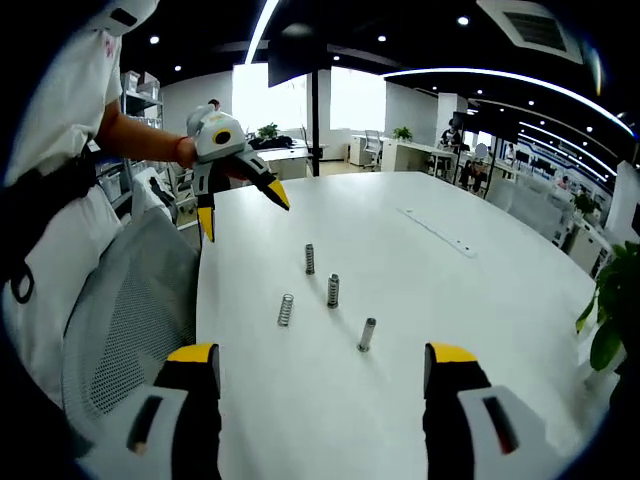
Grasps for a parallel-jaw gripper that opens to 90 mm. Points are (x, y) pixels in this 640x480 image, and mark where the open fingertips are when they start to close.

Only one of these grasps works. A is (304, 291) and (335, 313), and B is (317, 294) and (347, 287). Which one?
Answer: B

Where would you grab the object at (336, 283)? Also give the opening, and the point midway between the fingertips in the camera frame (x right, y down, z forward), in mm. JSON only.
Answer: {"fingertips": [[319, 289], [348, 294]], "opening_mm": 42, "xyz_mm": [14, 64, 299]}

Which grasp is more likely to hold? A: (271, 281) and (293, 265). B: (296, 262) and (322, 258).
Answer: B

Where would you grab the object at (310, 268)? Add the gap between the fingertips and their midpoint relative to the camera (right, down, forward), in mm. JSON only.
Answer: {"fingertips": [[295, 257], [324, 263]], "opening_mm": 55, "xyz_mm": [-24, 21, 364]}

